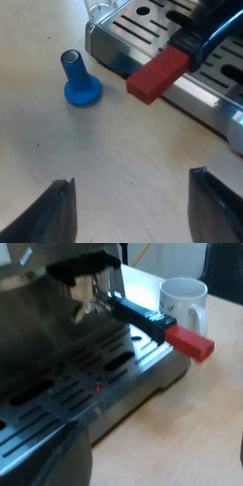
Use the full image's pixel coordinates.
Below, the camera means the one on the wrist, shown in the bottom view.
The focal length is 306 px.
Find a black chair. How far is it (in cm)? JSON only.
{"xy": [239, 278], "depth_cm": 115.1}
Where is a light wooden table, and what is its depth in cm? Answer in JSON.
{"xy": [234, 390], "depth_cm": 46.7}
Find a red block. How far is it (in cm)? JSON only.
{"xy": [188, 342], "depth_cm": 28.3}
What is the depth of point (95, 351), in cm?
43.5
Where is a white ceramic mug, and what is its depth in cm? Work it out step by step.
Pixel: (181, 303)
Opposite edges: (159, 306), (204, 307)
Size in the image = √((204 − 159)² + (307 − 306)²) = 45 px
Physical size ≈ 7.7 cm
Distance from the camera = focal length × physical size ÷ size in the image = 306 × 7.7 ÷ 45 = 52.4 cm
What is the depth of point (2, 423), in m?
0.332
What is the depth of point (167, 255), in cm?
166.5
